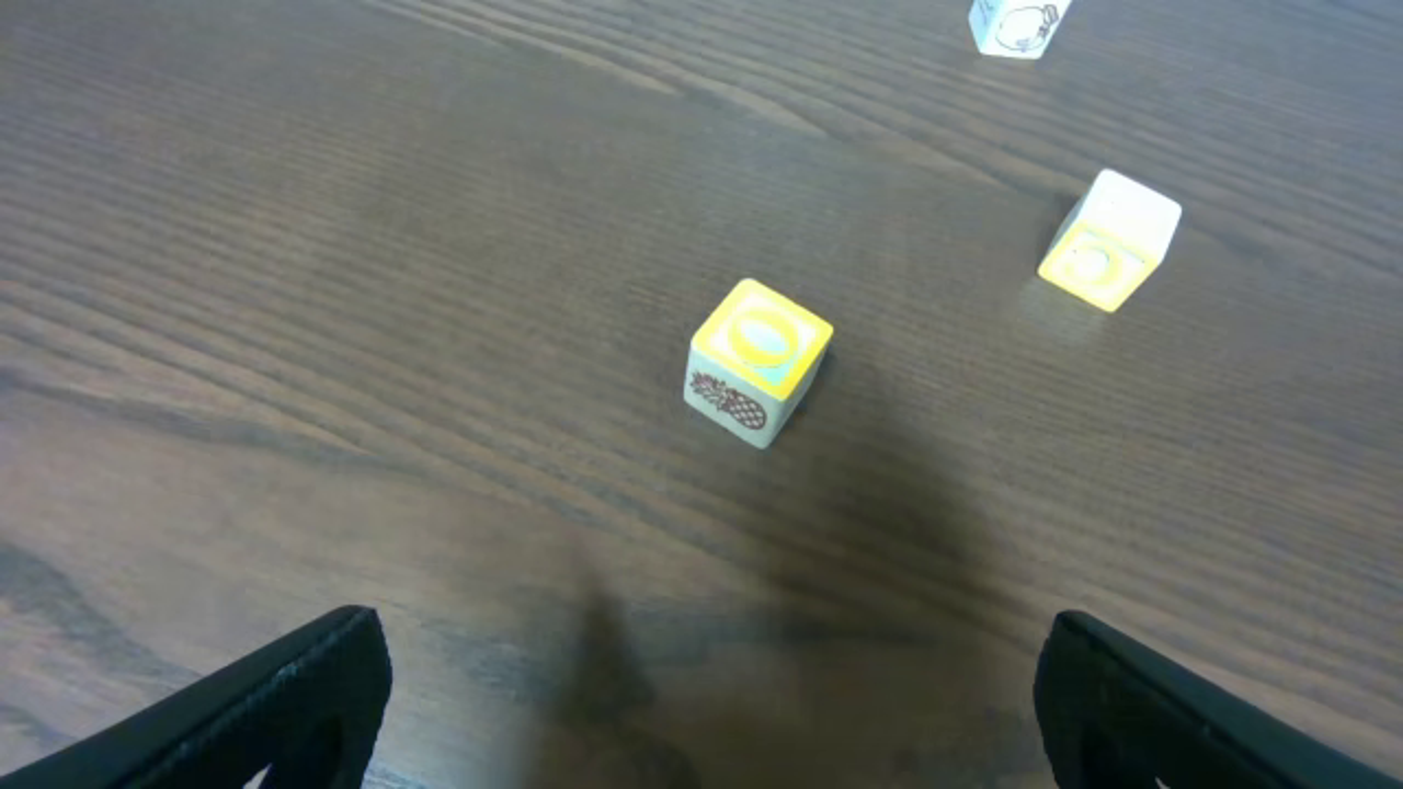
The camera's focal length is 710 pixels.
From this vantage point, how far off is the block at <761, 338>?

Depth: 19.2 centimeters.

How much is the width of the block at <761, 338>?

Maybe 3.2 centimeters.

